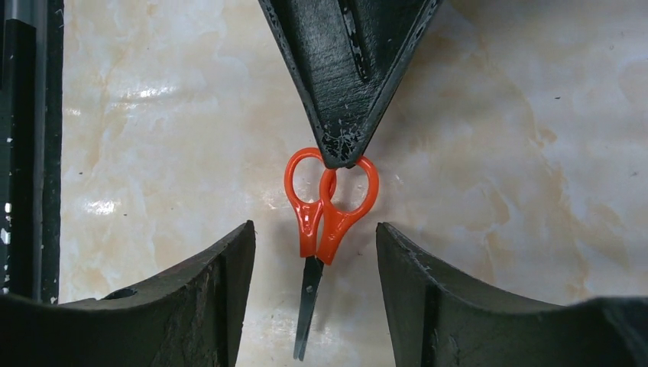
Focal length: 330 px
Input: How far does the camera sit from the point at x=242, y=264?
Output: 12.3 centimetres
Input: Is the point at x=223, y=142 at less than 40 centimetres from the camera? Return a boolean.
Output: true
Input: How much farther off is the point at x=63, y=47 than the point at x=472, y=18?
Output: 6.5 centimetres
Input: Quick check: how far is the point at x=242, y=264 from the point at x=63, y=47?
Output: 20.3 centimetres
